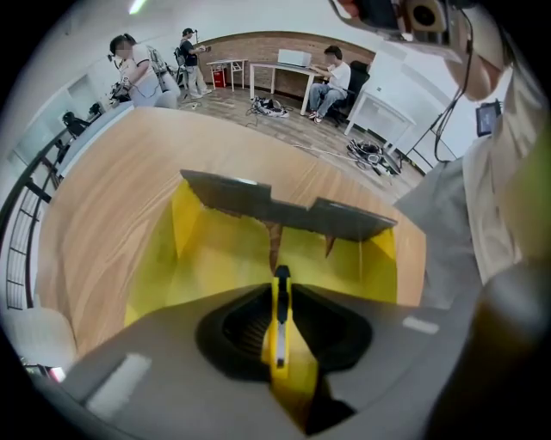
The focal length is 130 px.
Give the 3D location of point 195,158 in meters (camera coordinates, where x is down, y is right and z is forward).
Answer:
(-0.098, -0.132, 0.173)

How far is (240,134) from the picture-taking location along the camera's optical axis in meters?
0.207

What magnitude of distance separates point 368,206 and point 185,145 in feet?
1.065

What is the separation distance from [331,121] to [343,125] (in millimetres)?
230

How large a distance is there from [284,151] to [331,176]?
0.086 m

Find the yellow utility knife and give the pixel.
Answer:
(280,332)

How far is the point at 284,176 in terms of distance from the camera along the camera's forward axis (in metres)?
0.176

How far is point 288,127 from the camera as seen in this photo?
159.8 cm

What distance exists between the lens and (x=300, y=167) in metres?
0.187

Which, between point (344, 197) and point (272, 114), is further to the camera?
point (272, 114)

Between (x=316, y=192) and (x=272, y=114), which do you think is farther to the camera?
(x=272, y=114)

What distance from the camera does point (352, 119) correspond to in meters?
1.519

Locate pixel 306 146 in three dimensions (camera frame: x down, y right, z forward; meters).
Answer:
(-0.901, 0.328, 1.441)

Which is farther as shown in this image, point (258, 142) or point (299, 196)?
point (258, 142)

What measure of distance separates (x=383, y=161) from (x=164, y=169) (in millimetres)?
2222

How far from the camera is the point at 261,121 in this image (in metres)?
1.610

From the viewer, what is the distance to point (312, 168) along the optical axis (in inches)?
7.42

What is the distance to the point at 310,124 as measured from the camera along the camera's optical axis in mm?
1711
